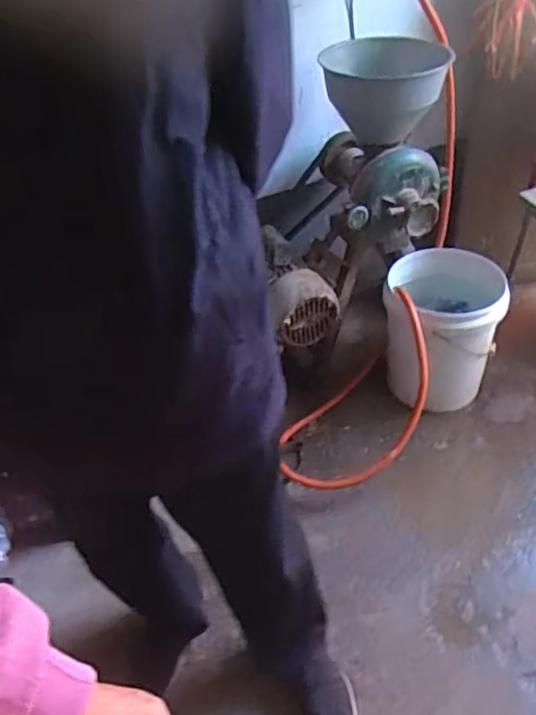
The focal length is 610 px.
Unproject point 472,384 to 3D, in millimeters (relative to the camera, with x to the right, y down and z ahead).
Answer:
(550, 72, 1625)

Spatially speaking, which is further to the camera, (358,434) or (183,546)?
(358,434)

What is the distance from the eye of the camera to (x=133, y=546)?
1.091 m

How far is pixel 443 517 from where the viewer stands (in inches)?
58.04

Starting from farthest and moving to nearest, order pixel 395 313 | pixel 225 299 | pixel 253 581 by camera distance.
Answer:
pixel 395 313 > pixel 253 581 > pixel 225 299

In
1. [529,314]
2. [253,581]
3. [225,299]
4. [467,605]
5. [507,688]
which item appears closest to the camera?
[225,299]

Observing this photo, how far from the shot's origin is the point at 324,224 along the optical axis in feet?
5.792

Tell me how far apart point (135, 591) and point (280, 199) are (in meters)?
1.128

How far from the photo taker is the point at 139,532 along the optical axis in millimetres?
1081

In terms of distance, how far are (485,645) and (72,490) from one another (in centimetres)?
88.5

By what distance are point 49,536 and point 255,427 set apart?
2.638 ft

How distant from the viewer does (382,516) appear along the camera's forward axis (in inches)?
57.72

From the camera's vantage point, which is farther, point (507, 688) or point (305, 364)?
point (305, 364)

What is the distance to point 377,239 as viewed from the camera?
155.7cm

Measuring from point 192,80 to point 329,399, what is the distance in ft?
4.233

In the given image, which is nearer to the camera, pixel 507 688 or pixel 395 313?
pixel 507 688

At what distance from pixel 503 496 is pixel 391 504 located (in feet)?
0.932

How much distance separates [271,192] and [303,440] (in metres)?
0.710

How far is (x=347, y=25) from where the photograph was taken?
143.2cm

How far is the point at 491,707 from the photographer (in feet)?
3.770

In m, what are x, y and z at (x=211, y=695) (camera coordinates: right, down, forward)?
(-0.111, 0.656, 1.174)

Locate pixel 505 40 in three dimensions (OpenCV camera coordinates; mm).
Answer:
(637, -849, 1622)

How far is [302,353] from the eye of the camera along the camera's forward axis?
169.2cm
